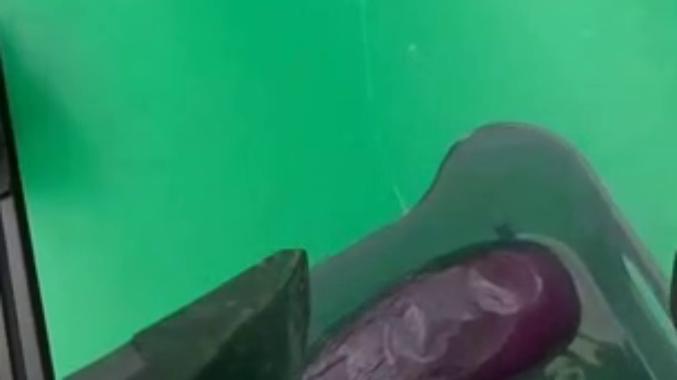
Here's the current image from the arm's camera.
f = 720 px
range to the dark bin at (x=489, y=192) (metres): 0.202
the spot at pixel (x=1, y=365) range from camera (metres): 0.330
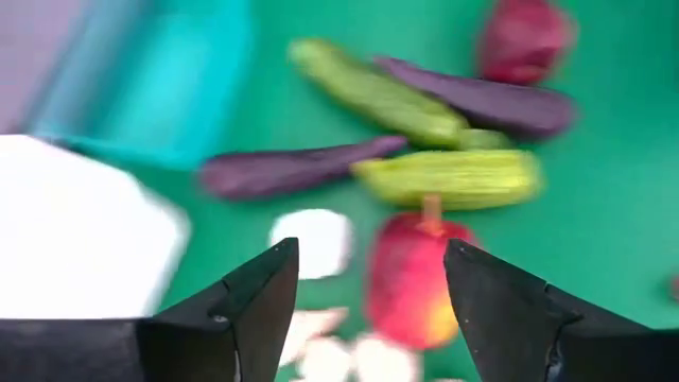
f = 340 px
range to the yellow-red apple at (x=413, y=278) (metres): 0.207
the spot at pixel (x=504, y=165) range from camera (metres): 0.244
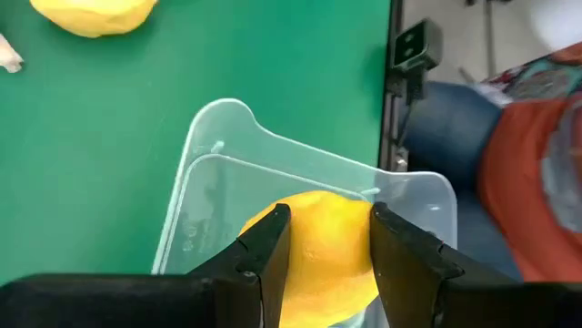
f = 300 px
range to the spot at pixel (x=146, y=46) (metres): 0.224
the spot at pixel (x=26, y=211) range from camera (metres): 0.178
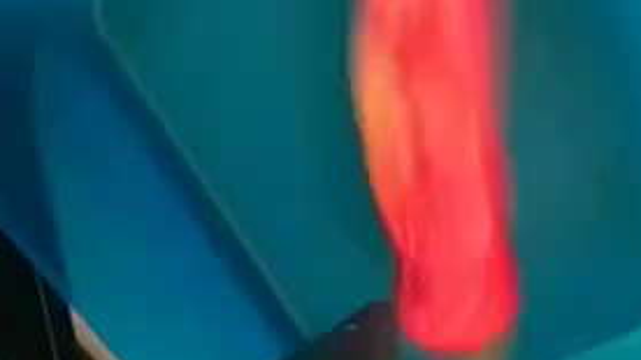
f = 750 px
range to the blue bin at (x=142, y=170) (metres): 0.192
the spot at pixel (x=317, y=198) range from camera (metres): 0.213
